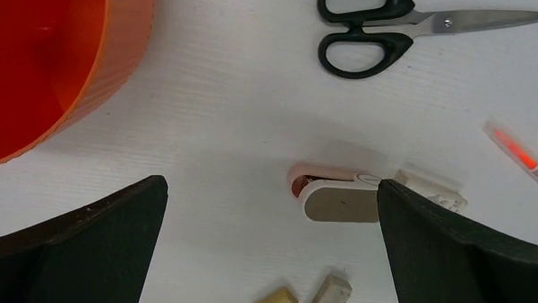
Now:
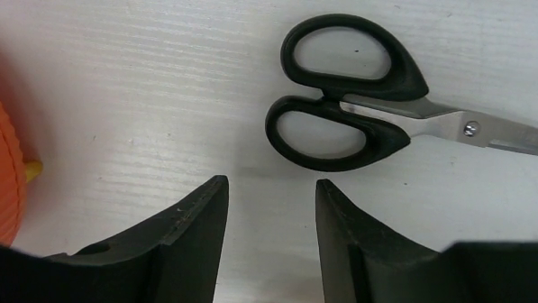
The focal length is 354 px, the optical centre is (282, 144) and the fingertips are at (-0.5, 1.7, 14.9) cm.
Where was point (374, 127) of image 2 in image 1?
[388, 39]
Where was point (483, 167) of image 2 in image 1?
[462, 49]
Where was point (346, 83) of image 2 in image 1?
[362, 14]
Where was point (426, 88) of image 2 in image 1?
[413, 4]
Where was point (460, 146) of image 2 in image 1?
[444, 38]
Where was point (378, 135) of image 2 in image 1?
[391, 43]
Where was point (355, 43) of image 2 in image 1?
out of view
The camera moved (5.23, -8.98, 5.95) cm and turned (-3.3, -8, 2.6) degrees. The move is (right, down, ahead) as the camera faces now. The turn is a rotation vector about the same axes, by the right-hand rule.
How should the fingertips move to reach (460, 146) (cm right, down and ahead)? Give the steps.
Same point in image 1: (444, 38)
Lens distortion: small
With the camera's turn undone = (444, 38) rotated by (3.3, 8, -2.6) degrees = (506, -3)
Disparity in y = -3 − 146 = -149 px
Pixels from centre = -3 − 144 = -147 px
Depth = (focal length × move down − pixels from centre × move ahead) ÷ disparity = (354 × (-8.98) − (-147) × 5.95) ÷ (-149) = (-3178.92 − (-874.65)) ÷ (-149) = -2304.27 ÷ (-149) = 15.5 cm
Right of the camera = (x − centre x) × depth ÷ focal length = (460 − 282) × 15.5 ÷ 354 = 7.8 cm
Down from the camera = (y − centre y) × depth ÷ focal length = (146 − 144) × 15.5 ÷ 354 = 0.1 cm
From the fingertips = (right, down, depth) − fingertips = (7.8, 0.1, 15.5) − (-0.5, 1.7, 14.9) = (8.3, -1.6, 0.6) cm
Would closing now pinch that exact spot? no
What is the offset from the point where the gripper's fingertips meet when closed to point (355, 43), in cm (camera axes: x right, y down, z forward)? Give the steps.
Same point in image 1: out of view, so can't triangulate
Depth ≈ 14.1 cm
Right of the camera = (x − centre x) × depth ÷ focal length = (355 − 282) × 14.1 ÷ 354 = 2.9 cm
Down from the camera = (y − centre y) × depth ÷ focal length = (43 − 144) × 14.1 ÷ 354 = -4.0 cm
From the fingertips = (right, down, depth) − fingertips = (2.9, -4.0, 14.1) − (-0.5, 1.7, 14.9) = (3.4, -5.7, -0.8) cm
Would closing now pinch that exact spot? no
